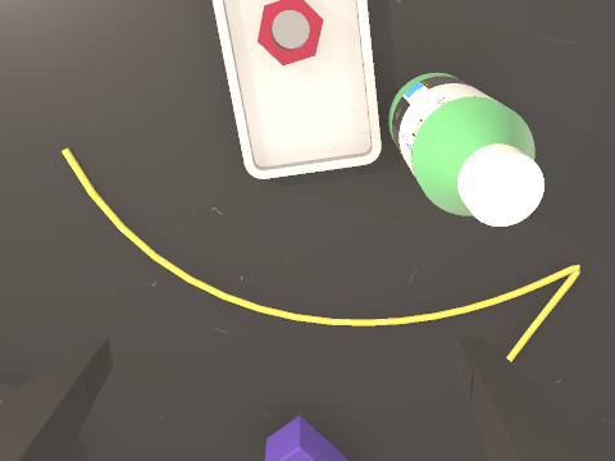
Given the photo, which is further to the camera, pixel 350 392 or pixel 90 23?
pixel 350 392

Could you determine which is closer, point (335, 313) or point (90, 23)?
point (90, 23)

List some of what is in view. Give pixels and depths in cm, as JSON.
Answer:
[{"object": "tray", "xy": [305, 95], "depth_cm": 33.8}, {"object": "nut", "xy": [285, 51], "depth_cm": 31.2}, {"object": "bottle", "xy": [467, 150], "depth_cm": 23.5}]

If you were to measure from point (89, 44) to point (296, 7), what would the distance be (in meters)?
0.122

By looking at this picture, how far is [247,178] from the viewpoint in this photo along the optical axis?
0.361m

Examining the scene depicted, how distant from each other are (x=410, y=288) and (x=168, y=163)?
17.9 cm

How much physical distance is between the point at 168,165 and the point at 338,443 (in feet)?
0.808

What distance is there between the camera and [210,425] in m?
0.435

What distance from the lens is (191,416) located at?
432mm

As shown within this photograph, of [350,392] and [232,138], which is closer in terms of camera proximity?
[232,138]

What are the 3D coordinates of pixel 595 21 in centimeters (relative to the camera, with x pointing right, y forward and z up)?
(16.3, 32.6, 11.8)

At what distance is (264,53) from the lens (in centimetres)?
32.9

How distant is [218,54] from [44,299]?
8.04 inches

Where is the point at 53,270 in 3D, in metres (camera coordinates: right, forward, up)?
(-0.169, 0.385, -0.027)

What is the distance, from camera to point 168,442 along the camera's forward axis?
441mm

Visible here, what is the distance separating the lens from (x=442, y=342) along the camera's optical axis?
1.338 ft

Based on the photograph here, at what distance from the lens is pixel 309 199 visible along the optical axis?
36.6 cm

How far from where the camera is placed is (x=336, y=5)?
12.57 inches
